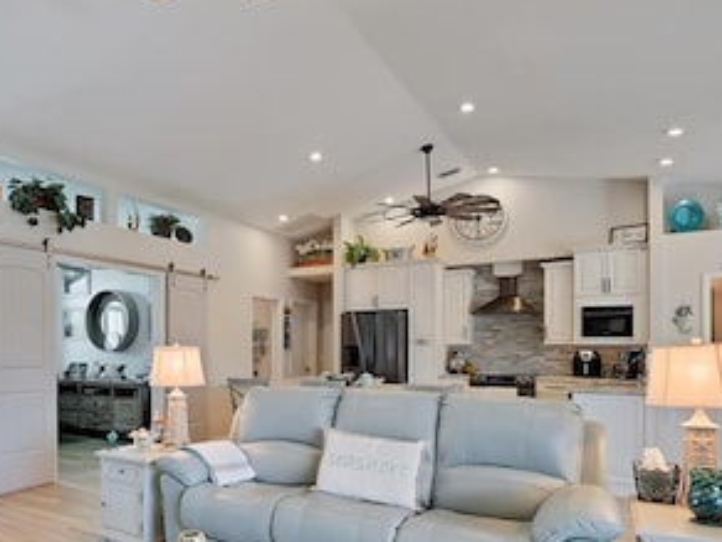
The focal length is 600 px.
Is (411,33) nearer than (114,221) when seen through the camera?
Yes

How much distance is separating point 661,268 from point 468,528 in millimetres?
5267

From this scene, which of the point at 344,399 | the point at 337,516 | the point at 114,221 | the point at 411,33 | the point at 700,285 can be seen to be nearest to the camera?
the point at 337,516

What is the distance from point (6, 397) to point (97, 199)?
2.20m

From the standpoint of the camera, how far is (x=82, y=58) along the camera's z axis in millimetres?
3859

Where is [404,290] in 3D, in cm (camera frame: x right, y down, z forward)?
(43, 30, 796)

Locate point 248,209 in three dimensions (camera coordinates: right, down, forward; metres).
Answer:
(-1.49, -0.75, 7.57)

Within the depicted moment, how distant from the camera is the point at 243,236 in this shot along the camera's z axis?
802 centimetres

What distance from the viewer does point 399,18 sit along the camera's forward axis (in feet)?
13.2

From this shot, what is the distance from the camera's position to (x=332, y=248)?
29.1 ft

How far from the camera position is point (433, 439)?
3.16 m

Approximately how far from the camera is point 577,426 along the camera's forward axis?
10.2 feet

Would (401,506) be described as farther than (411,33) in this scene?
No

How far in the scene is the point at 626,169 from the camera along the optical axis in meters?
7.00

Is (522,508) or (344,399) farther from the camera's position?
(344,399)

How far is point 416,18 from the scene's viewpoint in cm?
401

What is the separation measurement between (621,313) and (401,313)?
2.31 metres

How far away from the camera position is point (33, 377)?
4.69 meters

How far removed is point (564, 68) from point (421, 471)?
293cm

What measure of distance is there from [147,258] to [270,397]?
3215 mm

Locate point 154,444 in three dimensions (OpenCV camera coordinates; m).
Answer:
(-1.36, 1.13, 3.63)

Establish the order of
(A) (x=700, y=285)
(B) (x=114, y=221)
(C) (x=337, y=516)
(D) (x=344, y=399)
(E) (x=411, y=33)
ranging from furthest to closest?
(A) (x=700, y=285)
(B) (x=114, y=221)
(E) (x=411, y=33)
(D) (x=344, y=399)
(C) (x=337, y=516)

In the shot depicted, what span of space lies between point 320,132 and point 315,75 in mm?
1090
